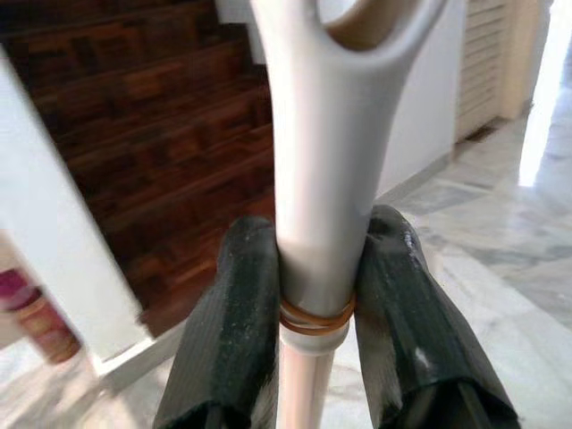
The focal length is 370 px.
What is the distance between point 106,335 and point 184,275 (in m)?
0.229

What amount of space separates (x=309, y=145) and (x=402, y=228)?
0.116ft

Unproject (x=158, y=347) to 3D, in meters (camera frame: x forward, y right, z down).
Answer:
(0.934, -0.339, 0.348)

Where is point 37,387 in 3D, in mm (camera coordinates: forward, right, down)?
(973, -676, 470)

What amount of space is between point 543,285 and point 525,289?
5.0 centimetres

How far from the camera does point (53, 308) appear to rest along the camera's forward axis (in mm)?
976

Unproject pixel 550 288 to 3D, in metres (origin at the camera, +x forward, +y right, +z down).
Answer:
(0.960, 0.686, 0.201)

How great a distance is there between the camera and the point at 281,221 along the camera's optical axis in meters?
0.081

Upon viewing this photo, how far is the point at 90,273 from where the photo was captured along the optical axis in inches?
31.16

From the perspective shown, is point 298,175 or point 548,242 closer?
point 298,175

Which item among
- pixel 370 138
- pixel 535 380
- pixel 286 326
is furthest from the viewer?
pixel 535 380

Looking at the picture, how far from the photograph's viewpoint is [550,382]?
2.575 ft

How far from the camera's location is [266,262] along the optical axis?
0.243 ft

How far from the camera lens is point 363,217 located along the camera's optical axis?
0.242 ft

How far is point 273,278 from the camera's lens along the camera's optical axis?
72 mm

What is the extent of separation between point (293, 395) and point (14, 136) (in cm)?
71.0

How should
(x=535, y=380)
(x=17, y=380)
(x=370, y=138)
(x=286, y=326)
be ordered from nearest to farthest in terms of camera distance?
(x=370, y=138)
(x=286, y=326)
(x=535, y=380)
(x=17, y=380)

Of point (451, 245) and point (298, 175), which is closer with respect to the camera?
point (298, 175)

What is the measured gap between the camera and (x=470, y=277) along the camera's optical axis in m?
1.027

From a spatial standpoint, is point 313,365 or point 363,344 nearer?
point 363,344

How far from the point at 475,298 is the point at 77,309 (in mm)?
977

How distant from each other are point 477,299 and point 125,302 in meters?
0.891

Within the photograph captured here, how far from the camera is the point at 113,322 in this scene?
33.62 inches
